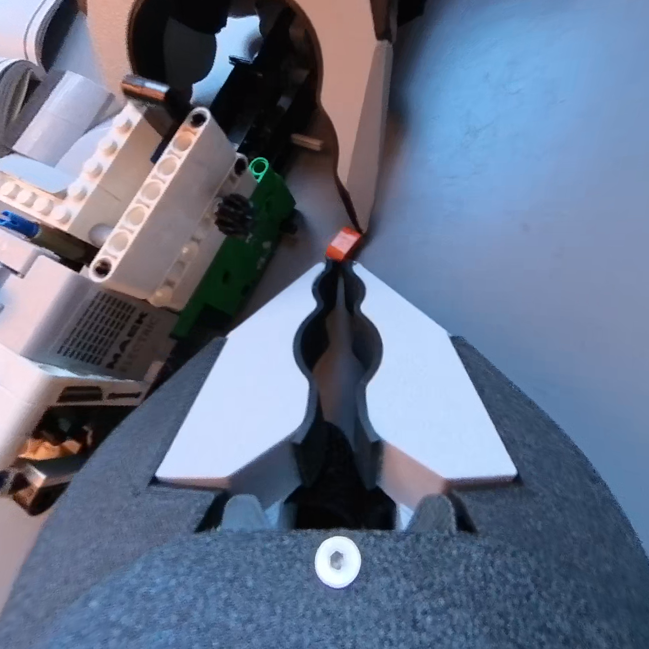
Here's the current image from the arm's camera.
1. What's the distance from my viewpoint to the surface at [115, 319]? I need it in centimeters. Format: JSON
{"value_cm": 11.0}
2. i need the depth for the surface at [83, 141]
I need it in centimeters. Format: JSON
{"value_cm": 11.8}
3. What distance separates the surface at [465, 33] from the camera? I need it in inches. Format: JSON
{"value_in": 6.3}
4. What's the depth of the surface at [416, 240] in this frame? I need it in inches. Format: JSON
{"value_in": 5.8}
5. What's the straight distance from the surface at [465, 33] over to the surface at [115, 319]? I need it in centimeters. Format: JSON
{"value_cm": 19.1}
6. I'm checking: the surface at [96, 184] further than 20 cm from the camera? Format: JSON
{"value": false}
